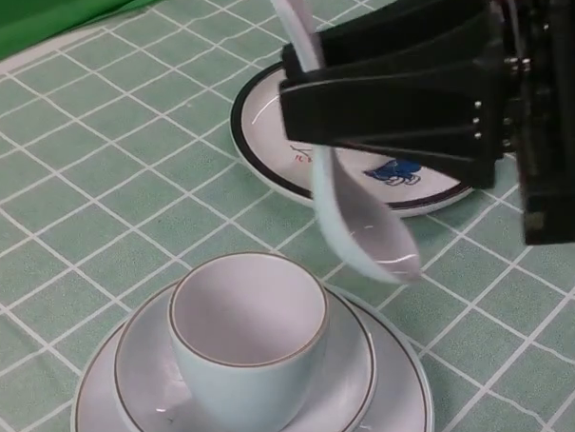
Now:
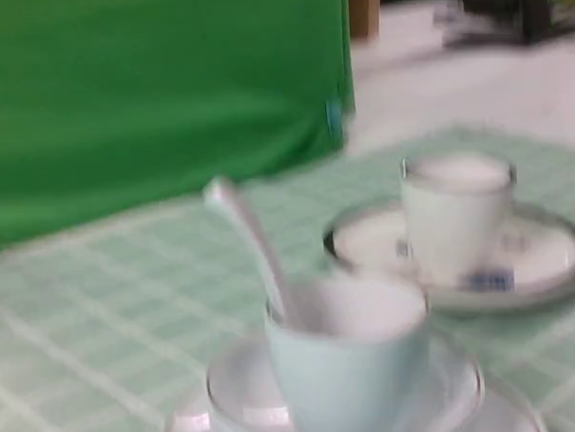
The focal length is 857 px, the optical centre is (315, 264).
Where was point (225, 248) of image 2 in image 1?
[129, 114]
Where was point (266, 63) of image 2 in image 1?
out of view
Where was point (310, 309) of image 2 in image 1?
[210, 305]
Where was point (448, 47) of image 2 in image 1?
out of view
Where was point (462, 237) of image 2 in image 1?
hidden
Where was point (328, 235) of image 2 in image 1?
[237, 113]
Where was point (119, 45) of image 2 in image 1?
out of view
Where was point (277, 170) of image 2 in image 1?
out of view
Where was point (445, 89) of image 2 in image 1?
out of view
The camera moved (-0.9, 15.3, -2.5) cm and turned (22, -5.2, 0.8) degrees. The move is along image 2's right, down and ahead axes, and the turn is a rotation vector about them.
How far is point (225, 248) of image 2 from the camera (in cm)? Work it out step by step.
Same point in image 1: (129, 114)
Lens distortion: small
With the camera's turn undone = (129, 114) rotated by (-22, 5.2, -0.8) degrees = (209, 449)
Disparity in y = 449 - 248 = 201 px
Pixels from centre = 449 - 264 = 185 px
Depth = (focal length × move down - pixels from centre × move ahead) / disparity = (857 × 15.3 - 185 × (-2.5)) / 201 = (13112.1 - (-462.5)) / 201 = 13574.6 / 201 = 67.5 cm
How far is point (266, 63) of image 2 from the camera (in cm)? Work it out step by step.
Same point in image 1: out of view, so can't triangulate
Depth by eye ≈ 81.8 cm
